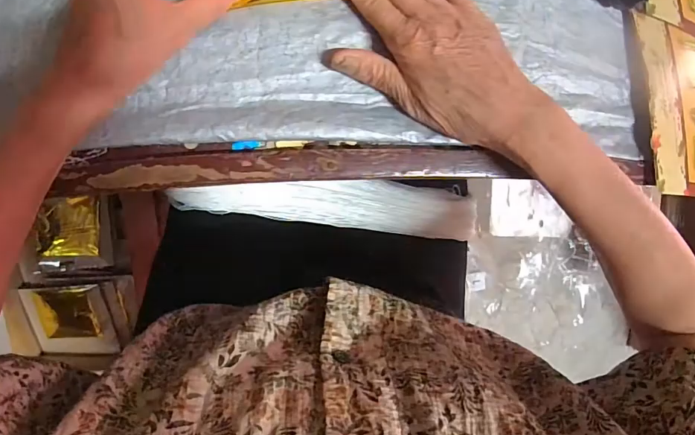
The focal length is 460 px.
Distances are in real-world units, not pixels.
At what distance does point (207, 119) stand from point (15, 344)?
769mm

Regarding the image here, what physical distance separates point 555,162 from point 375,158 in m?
0.121

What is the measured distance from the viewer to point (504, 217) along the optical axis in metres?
0.956

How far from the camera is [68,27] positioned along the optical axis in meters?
0.210

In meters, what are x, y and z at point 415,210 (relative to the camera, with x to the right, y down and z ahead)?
(0.074, -0.008, 0.495)

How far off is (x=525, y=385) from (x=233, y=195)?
0.323 metres

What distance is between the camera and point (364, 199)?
49.1 cm

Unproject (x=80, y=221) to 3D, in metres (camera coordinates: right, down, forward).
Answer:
(-0.480, -0.001, 0.734)

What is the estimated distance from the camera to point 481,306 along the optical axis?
1.173 meters

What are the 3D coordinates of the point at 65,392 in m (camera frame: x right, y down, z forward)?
(-0.202, 0.127, 0.270)

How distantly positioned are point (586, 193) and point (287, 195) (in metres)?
0.292

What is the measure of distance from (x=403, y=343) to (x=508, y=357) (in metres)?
0.096

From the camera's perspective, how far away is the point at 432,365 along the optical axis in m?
0.284

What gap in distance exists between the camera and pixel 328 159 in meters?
0.299

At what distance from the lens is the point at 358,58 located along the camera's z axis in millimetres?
289

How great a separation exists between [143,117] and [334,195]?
0.245 metres

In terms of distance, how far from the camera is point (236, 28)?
287 mm

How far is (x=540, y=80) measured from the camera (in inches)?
13.04
